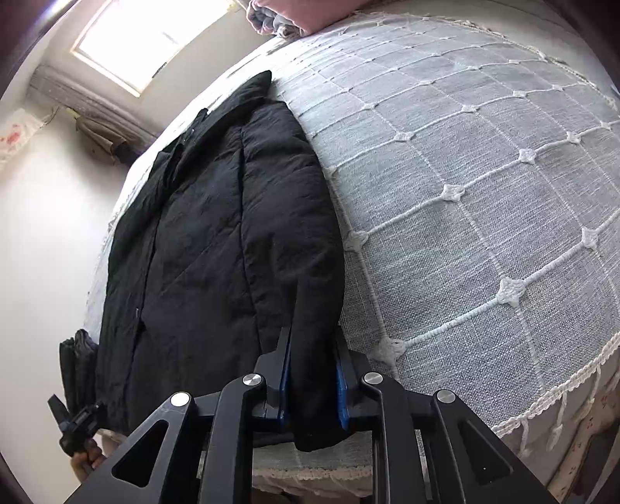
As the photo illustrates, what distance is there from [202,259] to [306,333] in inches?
6.73

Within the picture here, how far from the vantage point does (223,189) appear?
0.254m

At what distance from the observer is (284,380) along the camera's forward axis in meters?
0.076

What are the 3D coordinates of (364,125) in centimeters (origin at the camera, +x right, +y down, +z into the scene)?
(5.2, -14.3, 20.0)

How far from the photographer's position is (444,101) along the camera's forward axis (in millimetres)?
160

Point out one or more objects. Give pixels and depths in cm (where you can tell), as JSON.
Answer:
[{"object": "window", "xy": [155, 39]}, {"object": "jacket", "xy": [202, 240], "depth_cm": 23.9}]

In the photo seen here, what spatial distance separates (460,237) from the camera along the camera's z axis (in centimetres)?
11.8

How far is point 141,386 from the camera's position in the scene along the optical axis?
19.1 centimetres

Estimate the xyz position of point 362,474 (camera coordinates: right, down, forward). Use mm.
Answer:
(29, 113, 96)

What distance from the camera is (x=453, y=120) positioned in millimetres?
147

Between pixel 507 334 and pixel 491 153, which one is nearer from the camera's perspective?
pixel 507 334

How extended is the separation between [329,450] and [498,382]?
102 mm

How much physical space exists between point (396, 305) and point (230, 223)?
0.548ft

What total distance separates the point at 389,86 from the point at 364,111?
60mm

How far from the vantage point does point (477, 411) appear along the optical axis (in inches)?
3.21

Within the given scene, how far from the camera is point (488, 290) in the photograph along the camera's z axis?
3.91 inches

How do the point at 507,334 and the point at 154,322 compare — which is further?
the point at 154,322

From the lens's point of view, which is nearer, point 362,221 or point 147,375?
point 362,221
